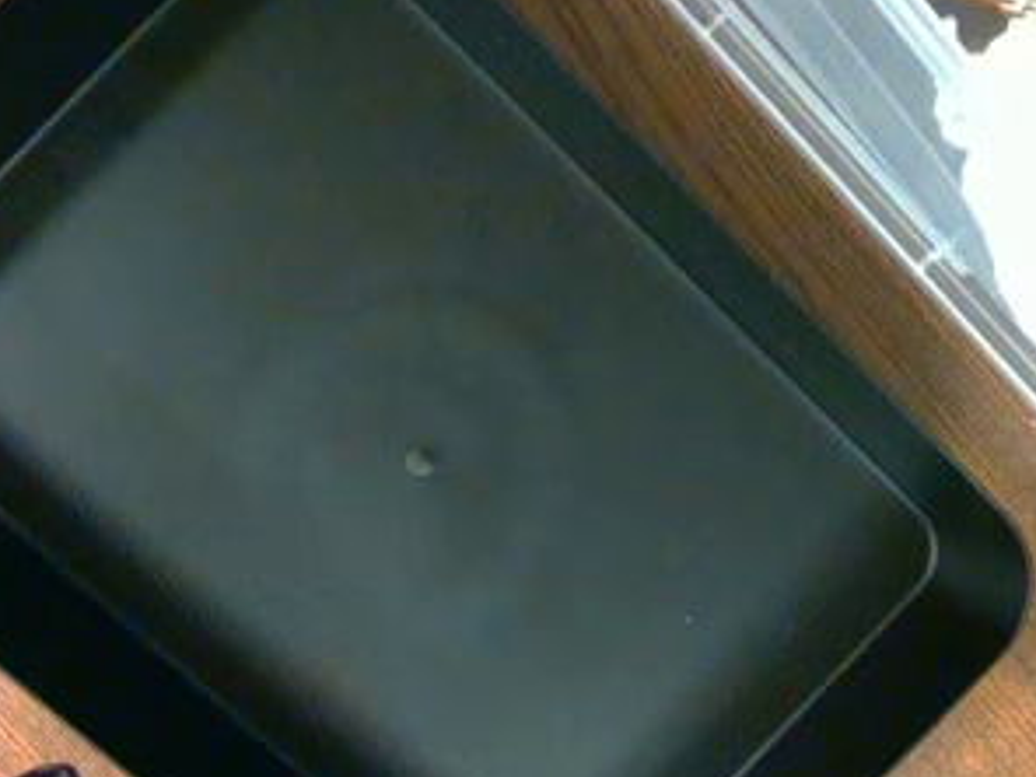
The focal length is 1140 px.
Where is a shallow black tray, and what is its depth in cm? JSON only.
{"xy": [250, 344], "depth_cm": 29.1}
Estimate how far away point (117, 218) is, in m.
0.284
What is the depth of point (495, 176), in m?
0.295
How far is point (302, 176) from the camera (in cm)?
28.9
